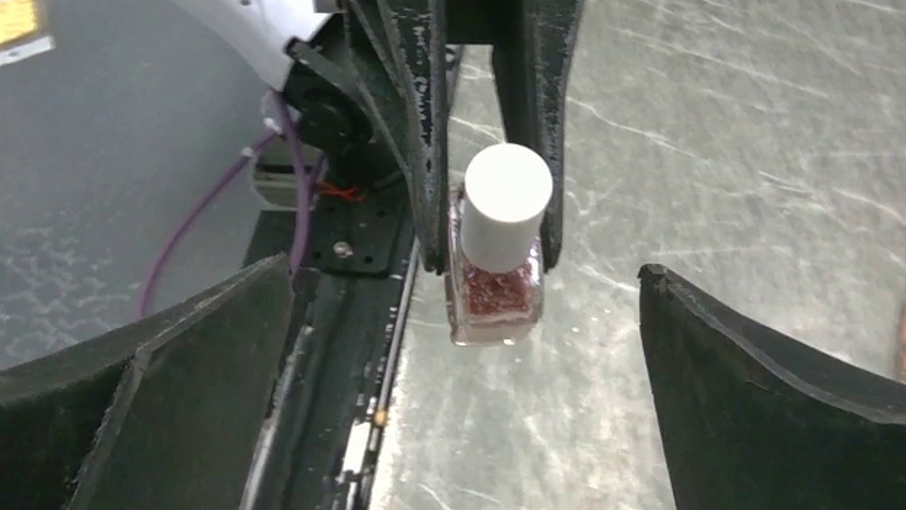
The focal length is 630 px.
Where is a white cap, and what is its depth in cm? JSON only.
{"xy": [507, 198], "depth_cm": 11.3}
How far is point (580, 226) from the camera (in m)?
0.476
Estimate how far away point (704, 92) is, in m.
0.535
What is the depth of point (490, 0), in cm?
17.5
